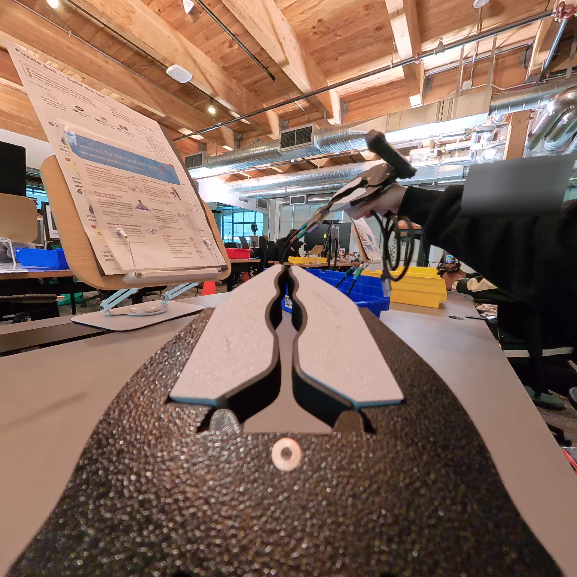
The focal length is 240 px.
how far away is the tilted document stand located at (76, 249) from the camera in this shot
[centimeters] 35.9 cm
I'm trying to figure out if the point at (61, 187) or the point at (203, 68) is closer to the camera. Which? The point at (61, 187)
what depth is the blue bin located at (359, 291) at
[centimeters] 67.6 cm
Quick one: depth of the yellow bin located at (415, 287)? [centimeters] 83.0 cm
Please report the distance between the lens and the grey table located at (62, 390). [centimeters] 25.5 cm
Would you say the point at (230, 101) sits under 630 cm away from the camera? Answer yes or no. Yes
